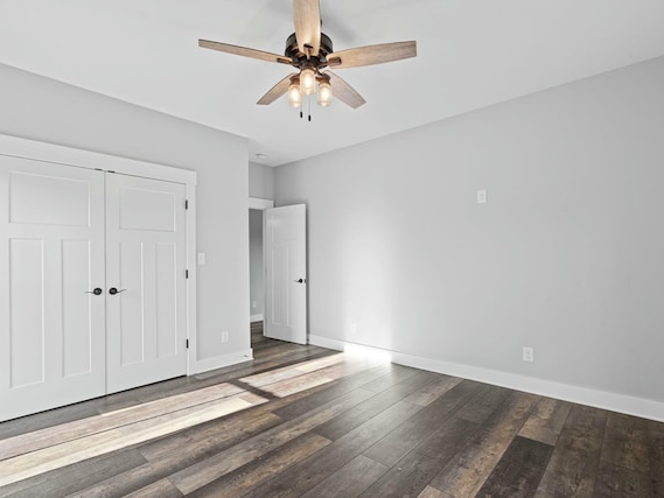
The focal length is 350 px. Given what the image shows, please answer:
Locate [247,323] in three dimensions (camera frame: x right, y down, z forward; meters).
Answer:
(-1.04, 0.92, 4.35)

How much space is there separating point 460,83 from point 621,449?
2.94m

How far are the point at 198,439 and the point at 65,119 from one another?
2.85 metres

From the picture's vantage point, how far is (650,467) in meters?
2.17

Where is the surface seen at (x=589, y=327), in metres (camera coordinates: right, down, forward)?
(2.17, 0.66, 3.04)

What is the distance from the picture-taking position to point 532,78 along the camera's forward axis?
3.05 metres

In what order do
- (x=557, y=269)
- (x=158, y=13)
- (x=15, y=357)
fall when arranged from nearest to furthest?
(x=158, y=13)
(x=15, y=357)
(x=557, y=269)

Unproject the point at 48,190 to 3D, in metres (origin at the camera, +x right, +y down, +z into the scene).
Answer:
(-2.36, -0.48, 2.89)

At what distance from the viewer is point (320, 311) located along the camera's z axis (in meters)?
5.10

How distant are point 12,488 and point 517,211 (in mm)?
4184

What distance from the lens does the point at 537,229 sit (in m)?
3.31

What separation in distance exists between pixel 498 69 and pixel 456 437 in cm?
283

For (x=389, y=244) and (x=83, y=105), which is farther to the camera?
(x=389, y=244)

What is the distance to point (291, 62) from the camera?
216cm

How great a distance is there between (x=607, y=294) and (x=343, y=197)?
9.83 ft

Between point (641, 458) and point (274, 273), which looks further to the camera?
point (274, 273)

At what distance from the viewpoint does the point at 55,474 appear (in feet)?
6.69

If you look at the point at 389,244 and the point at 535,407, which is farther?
the point at 389,244

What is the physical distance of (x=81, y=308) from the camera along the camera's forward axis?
3048mm

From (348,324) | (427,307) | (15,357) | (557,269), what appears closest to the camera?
(15,357)

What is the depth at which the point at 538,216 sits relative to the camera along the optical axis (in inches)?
130

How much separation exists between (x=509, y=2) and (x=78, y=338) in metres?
4.06

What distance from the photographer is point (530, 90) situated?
3.26m
